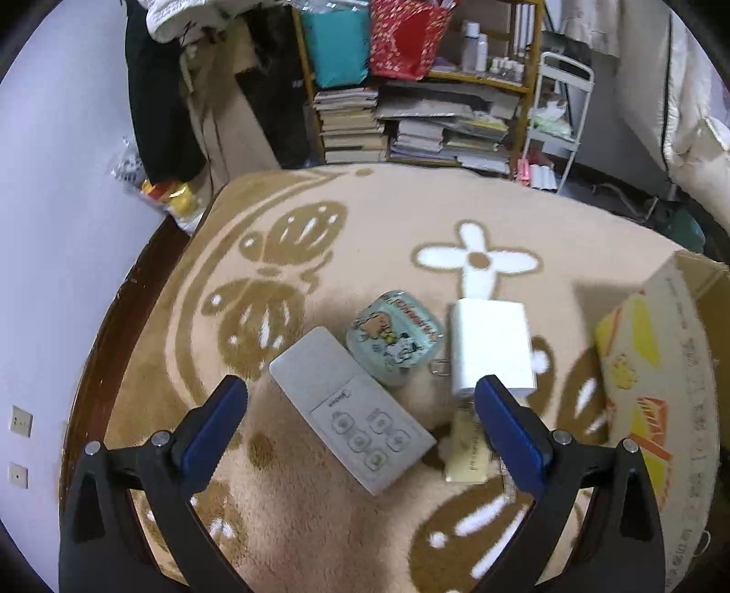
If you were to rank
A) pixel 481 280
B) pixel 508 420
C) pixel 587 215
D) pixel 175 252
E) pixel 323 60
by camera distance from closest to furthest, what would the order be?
1. pixel 508 420
2. pixel 481 280
3. pixel 587 215
4. pixel 323 60
5. pixel 175 252

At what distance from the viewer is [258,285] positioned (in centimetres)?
25.0

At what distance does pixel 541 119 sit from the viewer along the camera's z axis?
2.066 feet

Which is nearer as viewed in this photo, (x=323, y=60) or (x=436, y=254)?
(x=436, y=254)

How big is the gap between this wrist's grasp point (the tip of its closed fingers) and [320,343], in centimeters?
5.9

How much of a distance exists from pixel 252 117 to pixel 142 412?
2.697 feet

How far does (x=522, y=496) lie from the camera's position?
129mm

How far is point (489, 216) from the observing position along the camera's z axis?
0.26 metres

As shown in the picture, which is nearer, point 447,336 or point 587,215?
point 447,336

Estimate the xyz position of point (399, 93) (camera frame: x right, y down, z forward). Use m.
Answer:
(0.125, -0.669, 0.741)

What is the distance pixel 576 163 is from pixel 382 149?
3.075 feet

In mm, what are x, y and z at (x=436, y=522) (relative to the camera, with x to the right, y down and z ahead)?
(47, 140, 129)

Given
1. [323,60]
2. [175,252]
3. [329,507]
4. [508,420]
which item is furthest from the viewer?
[175,252]

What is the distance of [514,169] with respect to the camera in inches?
32.17

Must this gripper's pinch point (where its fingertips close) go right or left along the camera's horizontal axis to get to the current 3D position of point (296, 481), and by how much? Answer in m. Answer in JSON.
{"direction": "left", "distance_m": 0.042}

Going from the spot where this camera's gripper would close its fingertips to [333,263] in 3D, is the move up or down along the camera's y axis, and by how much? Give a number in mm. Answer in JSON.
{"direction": "up", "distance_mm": 65}

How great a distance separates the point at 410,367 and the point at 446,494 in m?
0.09

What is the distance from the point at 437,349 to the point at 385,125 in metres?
0.88

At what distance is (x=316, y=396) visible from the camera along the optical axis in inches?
6.49

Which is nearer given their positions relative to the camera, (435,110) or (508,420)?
(508,420)

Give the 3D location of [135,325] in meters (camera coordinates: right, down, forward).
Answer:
(-0.821, 0.099, 0.776)

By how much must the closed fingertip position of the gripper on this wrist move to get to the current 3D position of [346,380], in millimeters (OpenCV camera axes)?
(-9, 16, 39)

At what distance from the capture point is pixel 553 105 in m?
0.59

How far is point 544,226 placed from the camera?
0.25 meters

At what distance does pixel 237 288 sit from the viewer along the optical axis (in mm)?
250

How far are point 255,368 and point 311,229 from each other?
0.15 meters

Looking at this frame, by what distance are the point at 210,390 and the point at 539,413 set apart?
25.2cm
